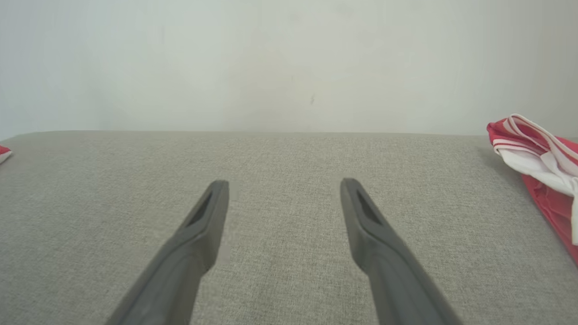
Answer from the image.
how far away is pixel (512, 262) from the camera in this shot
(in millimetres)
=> 163 mm
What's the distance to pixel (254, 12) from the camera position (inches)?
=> 18.7 in
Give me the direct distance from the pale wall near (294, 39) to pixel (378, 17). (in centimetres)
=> 13.6 cm
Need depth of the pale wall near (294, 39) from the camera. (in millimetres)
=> 478 mm
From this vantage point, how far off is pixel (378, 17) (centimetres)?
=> 43.4 cm
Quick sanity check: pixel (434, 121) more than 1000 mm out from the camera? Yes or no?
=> no
